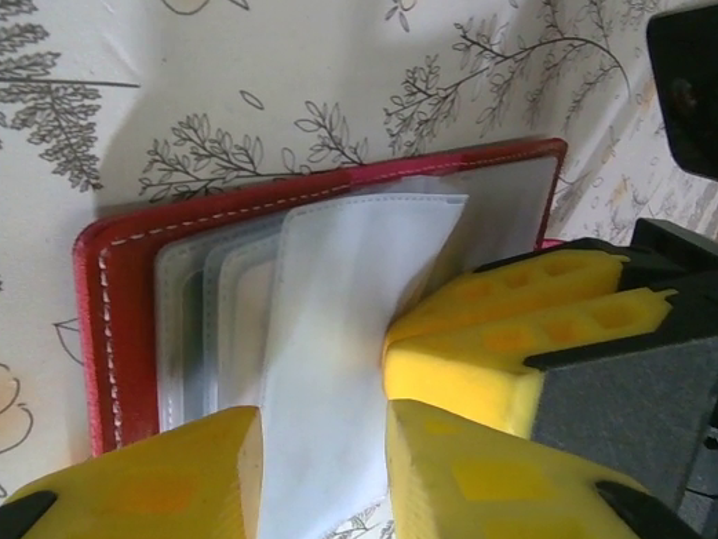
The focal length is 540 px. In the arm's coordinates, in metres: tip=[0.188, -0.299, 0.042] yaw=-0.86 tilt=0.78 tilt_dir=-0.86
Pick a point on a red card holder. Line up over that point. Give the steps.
Red card holder: at (115, 251)
Where the gripper would land: (249, 373)
Offset right in the picture ≈ -0.020 m
Offset up in the picture ≈ 0.035 m
Picture right, in the arm's axes = (cos(yaw), sin(yaw)) = (cos(-0.86), sin(-0.86)) = (0.652, -0.758)
Picture up, in the arm's axes = (-sin(yaw), cos(yaw)) = (0.758, 0.652)
Move = offset right × picture right + offset up × picture up = -0.020 × (0.652, -0.758) + 0.035 × (0.758, 0.652) = (0.013, 0.038) m
Target = tip + move = (0.188, -0.299) + (0.013, 0.038) = (0.201, -0.261) m
Length of the move = √(0.013² + 0.038²) = 0.040 m
Already lined up (within 0.02 m)? 0.040 ≥ 0.02, so no
